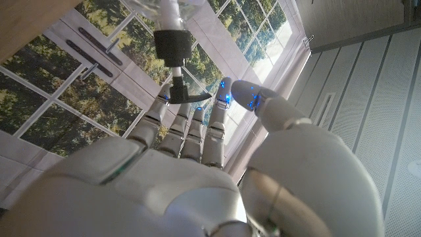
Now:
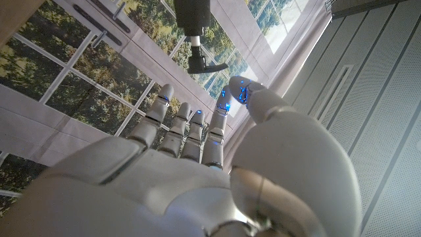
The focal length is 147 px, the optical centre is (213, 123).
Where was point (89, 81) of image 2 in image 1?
[74, 112]
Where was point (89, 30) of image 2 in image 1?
[79, 63]
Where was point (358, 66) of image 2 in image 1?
[340, 94]
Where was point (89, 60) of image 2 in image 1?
[77, 91]
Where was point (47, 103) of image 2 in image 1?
[22, 137]
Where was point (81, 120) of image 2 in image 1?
[60, 154]
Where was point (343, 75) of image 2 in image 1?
[327, 102]
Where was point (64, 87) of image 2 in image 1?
[45, 119]
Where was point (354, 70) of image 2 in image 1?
[336, 97]
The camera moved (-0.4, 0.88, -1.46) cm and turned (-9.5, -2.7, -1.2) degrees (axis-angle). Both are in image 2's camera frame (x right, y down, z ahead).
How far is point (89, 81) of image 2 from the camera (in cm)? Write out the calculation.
Same point in image 1: (74, 112)
Lens distortion: small
Without the rotation = (74, 112) rotated by (9.5, 2.7, 1.2) degrees = (84, 85)
Parallax in x = 84 - 89 = -5 px, too small to triangulate
Depth ~ 44.6 cm
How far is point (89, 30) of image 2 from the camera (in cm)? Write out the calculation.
Same point in image 1: (79, 63)
Lens distortion: small, but non-square pixels can throw off triangulation
Depth ~ 41.7 cm
